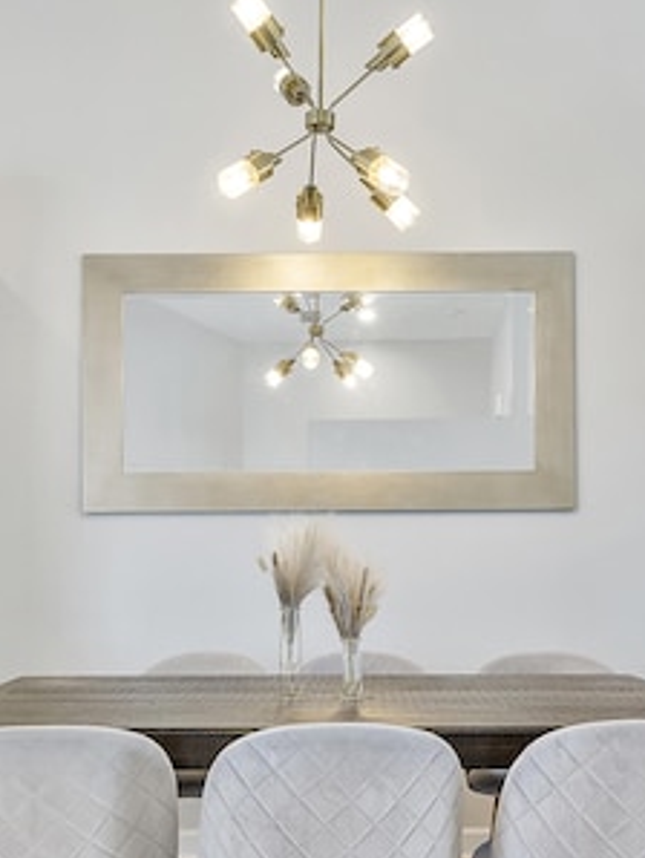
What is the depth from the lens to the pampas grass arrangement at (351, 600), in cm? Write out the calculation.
Edges: (353, 555), (343, 641)
Actual span parallel to the image plane ≈ 21.1 cm
Span in pixels = sqrt((353 - 343)^2 + (641 - 555)^2) = 87 px
Focal length ≈ 980 px
Distance from the camera = focal length * actual span / span in pixels = 980 * 21.1 / 87 = 237.7 cm
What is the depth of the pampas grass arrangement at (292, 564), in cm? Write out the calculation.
Edges: (272, 589), (332, 536)
Actual span parallel to the image plane ≈ 19.7 cm
Span in pixels = sqrt((332 - 272)^2 + (589 - 536)^2) = 80 px
Distance from the camera = focal length * actual span / span in pixels = 980 * 19.7 / 80 = 241.3 cm
